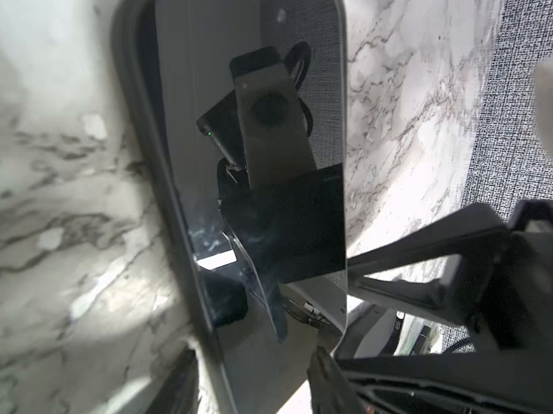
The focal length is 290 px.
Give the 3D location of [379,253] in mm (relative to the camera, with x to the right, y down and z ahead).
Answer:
(49, 21, 147)

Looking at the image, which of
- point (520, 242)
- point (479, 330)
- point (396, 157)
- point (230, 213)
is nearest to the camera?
point (230, 213)

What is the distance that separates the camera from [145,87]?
0.192 feet

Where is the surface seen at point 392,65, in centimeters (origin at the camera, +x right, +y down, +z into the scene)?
(6.8, -7.9, 17.7)

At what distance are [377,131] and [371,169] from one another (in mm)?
21

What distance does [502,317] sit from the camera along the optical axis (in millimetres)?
145

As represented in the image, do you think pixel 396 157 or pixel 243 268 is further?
pixel 396 157

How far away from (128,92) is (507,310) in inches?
6.77

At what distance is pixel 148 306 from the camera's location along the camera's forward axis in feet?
0.257

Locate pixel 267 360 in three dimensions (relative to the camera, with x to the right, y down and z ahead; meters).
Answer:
(-0.004, 0.055, 0.112)

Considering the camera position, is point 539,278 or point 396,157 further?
point 396,157

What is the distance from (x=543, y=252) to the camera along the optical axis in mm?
121

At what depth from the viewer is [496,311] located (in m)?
0.149

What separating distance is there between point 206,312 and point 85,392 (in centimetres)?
3.5

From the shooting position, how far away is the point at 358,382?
0.371 feet

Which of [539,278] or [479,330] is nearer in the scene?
[539,278]

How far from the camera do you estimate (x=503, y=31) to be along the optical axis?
519 mm

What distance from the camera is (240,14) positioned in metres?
0.070

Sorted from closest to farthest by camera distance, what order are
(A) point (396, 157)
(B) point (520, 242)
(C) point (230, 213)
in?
(C) point (230, 213)
(B) point (520, 242)
(A) point (396, 157)

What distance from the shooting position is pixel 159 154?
6.6 centimetres

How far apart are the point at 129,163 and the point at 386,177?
0.600 ft

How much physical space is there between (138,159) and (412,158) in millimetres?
236

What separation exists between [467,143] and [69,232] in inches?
20.89
